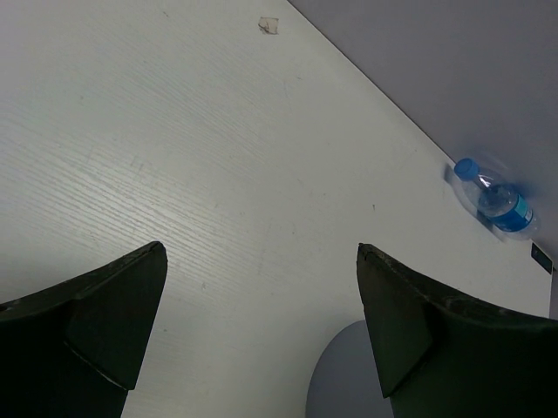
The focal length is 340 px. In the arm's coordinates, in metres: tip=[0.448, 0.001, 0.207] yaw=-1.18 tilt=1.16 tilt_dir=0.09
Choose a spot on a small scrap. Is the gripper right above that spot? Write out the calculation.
Small scrap: at (268, 25)
Going straight down, the gripper lands at: (148, 261)
Gap right in the picture ≈ 0.114 m
Gap up in the picture ≈ 0.276 m
Picture right, in the arm's axes = (cos(yaw), sin(yaw)) = (cos(-1.18), sin(-1.18)) = (0.381, -0.925)
Picture up, in the arm's axes = (-sin(yaw), cos(yaw)) = (0.925, 0.381)
Move = gap right × picture right + gap up × picture up = 0.114 × (0.381, -0.925) + 0.276 × (0.925, 0.381) = (0.299, 0.000) m
New position = tip + move = (0.448, 0.001) + (0.299, 0.000) = (0.747, 0.001) m
Distance to move = √(0.299² + 0.000²) = 0.299 m
Lined up (within 0.02 m)? 0.299 ≥ 0.02, so no
